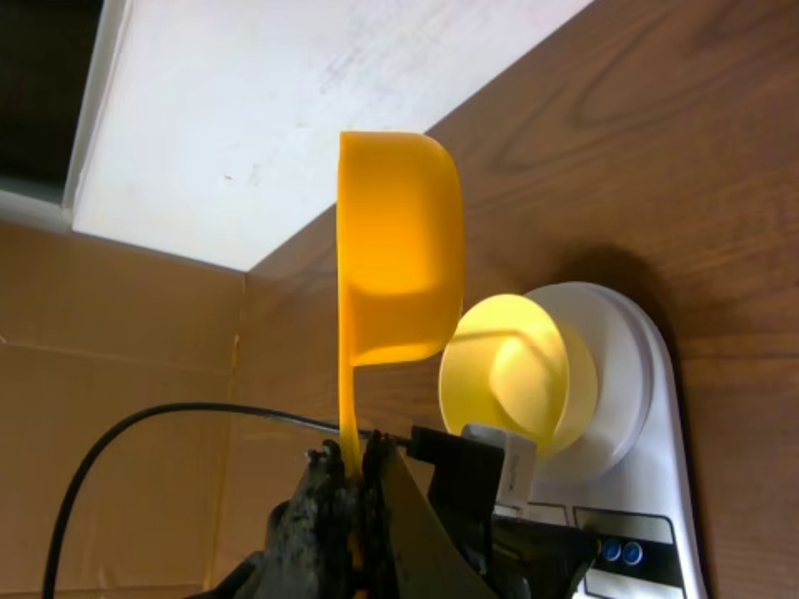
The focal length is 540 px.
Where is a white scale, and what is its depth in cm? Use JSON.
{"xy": [610, 488], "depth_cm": 34.6}
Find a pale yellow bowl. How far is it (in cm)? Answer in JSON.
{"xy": [518, 376], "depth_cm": 40.3}
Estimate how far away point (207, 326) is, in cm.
107.7
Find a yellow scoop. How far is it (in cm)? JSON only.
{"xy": [400, 208], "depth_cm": 10.9}
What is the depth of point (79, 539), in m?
0.87
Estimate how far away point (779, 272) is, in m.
0.31
